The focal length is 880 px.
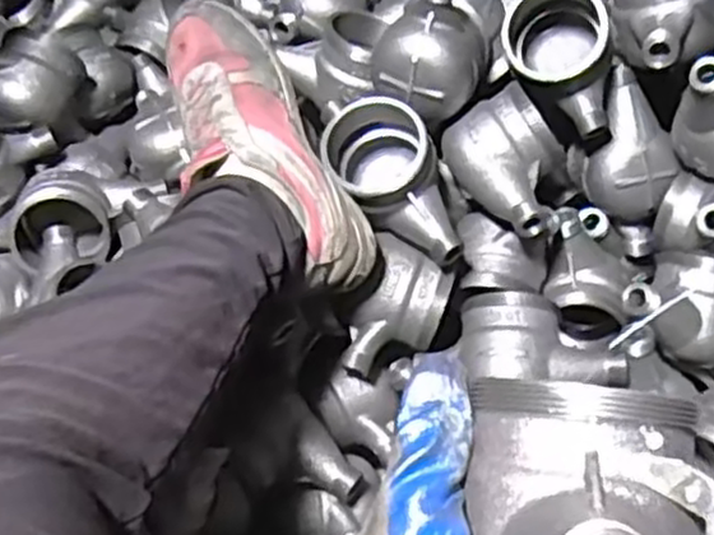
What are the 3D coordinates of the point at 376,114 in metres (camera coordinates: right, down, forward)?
(0.015, -0.112, 0.640)

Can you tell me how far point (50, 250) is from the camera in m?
0.698

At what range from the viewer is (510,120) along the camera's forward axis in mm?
655

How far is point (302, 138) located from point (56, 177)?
0.236 metres

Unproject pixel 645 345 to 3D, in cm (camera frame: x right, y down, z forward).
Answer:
(21.7, 5.9, 64.8)

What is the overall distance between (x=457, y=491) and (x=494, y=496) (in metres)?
0.013

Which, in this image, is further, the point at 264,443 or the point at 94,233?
the point at 94,233

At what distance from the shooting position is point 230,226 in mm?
509

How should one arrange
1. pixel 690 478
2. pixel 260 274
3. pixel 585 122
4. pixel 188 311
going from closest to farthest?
1. pixel 690 478
2. pixel 188 311
3. pixel 260 274
4. pixel 585 122

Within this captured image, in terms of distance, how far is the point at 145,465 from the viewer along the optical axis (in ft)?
1.218

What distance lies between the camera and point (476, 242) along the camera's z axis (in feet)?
2.289

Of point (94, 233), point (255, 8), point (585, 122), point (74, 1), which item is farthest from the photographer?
point (74, 1)

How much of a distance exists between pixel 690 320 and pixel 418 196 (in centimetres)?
23.5

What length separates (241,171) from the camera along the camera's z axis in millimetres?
559

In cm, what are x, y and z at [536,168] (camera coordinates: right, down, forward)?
(13.6, -7.5, 66.1)

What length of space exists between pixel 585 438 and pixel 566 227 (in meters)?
0.450

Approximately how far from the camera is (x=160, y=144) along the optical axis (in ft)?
2.557

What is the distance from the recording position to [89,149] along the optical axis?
80.2cm

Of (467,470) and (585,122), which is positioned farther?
(585,122)

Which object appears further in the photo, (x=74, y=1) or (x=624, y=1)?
(x=74, y=1)

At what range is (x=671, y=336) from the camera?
675 mm

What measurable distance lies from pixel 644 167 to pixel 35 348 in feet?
1.615

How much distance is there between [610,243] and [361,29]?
0.921 ft
